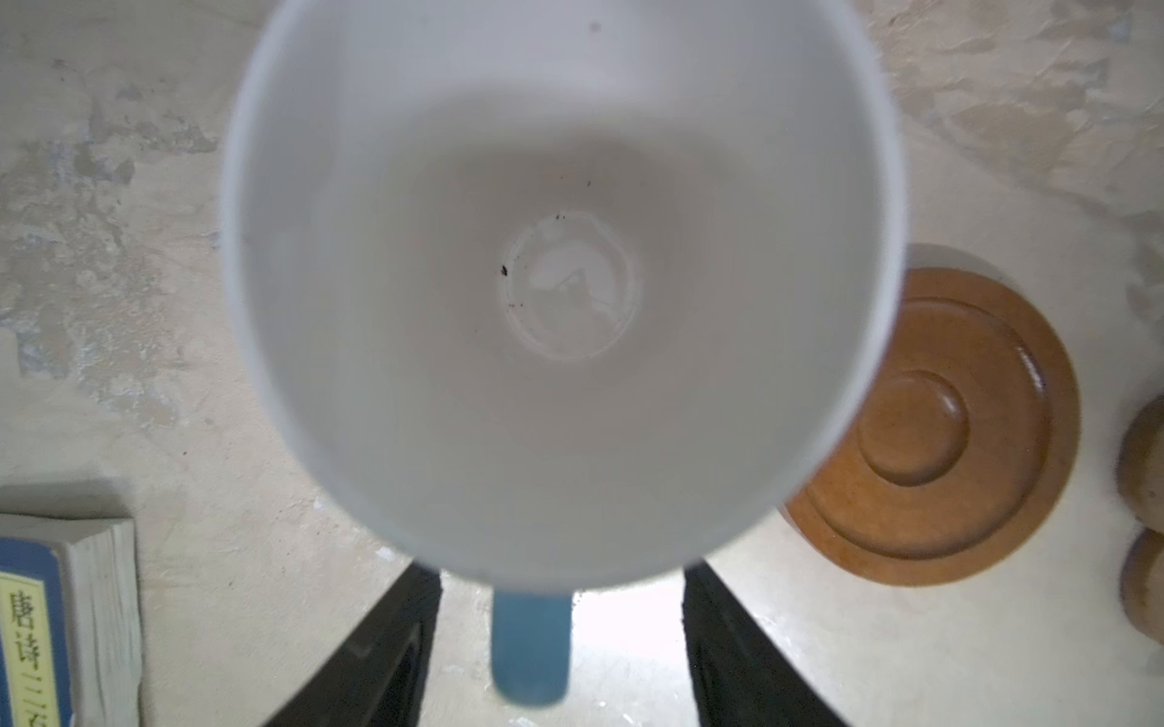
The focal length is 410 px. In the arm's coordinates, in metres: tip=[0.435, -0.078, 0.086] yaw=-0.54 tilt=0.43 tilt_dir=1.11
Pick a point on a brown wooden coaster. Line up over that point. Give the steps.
Brown wooden coaster: at (939, 483)
Where the gripper would land: (562, 477)
Error right in the image ≈ 0.140 m
Error up in the image ≈ 0.002 m
Image right, in the arm's axes = (cos(yaw), sin(yaw)) = (cos(-0.54), sin(-0.54)) = (0.858, -0.514)
Image up, in the arm's axes = (-sin(yaw), cos(yaw)) = (0.514, 0.858)
Move = error right × image right + error up × image up = 0.140 × (0.858, -0.514) + 0.002 × (0.514, 0.858) = (0.121, -0.070) m
Target = tip + move = (0.435, -0.078) + (0.121, -0.070) = (0.556, -0.148) m
Distance to move = √(0.121² + (-0.070)²) = 0.140 m
Already lined up (within 0.02 m)? 0.140 ≥ 0.02, so no
